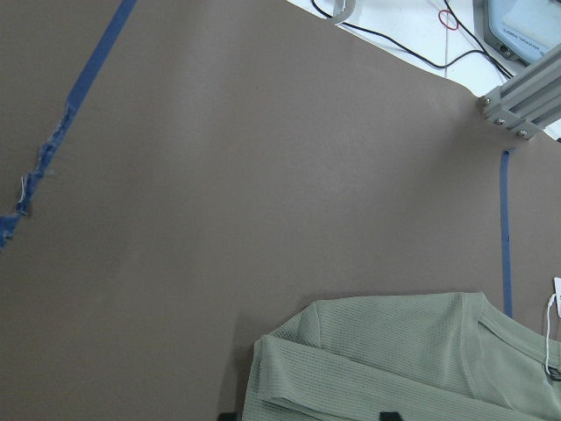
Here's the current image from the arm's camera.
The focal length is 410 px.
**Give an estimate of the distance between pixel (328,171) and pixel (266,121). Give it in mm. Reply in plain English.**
The distance of pixel (328,171) from pixel (266,121) is about 67 mm.

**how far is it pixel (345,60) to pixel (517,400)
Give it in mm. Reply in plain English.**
The segment joining pixel (345,60) and pixel (517,400) has a length of 341 mm.

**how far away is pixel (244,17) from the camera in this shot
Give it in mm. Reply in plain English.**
In this image, the depth of pixel (244,17) is roughly 373 mm.

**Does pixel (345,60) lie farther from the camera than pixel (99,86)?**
yep

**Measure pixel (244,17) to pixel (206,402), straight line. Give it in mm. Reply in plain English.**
Measured point to point, pixel (244,17) and pixel (206,402) are 320 mm apart.

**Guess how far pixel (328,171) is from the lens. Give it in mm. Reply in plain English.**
The distance between the lens and pixel (328,171) is 349 mm.

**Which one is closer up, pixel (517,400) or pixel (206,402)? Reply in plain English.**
Of pixel (517,400) and pixel (206,402), the one in front from the camera's view is pixel (206,402).

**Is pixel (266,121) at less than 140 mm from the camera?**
nope

